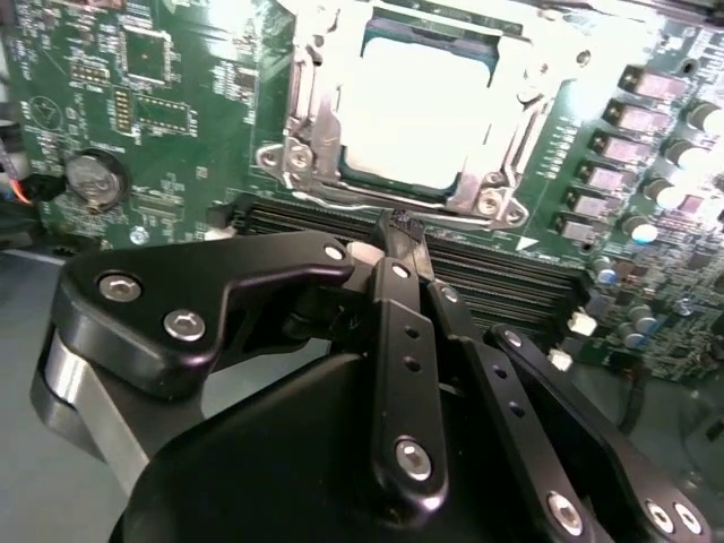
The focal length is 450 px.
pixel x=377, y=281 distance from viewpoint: 0.110 meters
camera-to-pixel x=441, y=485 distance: 0.061 meters
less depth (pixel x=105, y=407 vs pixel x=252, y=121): pixel x=105, y=407
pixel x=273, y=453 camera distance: 0.063 meters
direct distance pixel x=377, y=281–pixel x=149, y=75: 0.112 meters
